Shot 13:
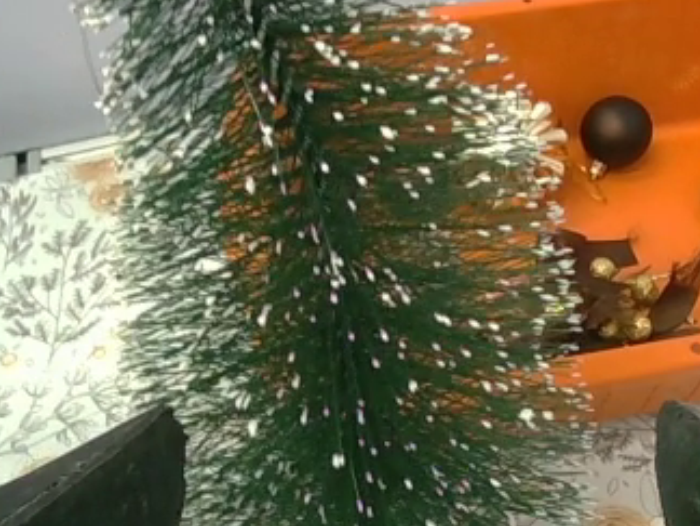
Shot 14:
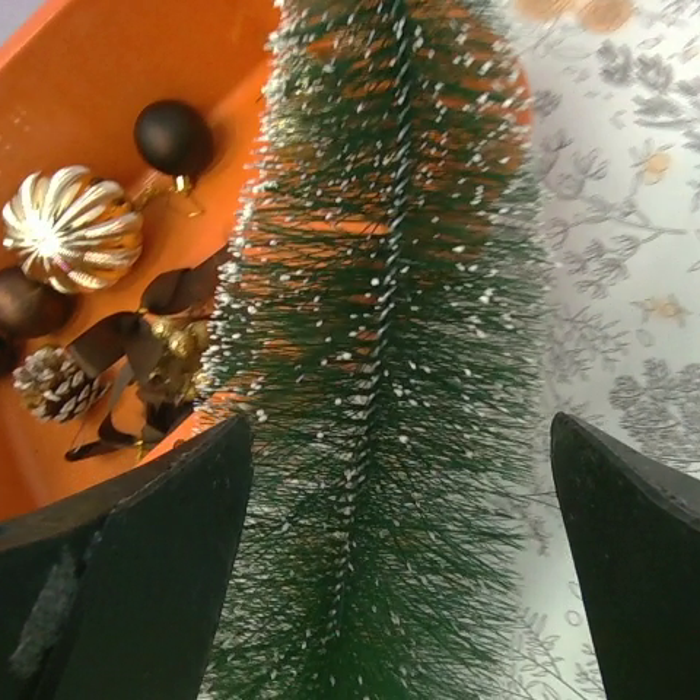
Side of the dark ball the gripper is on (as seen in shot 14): right
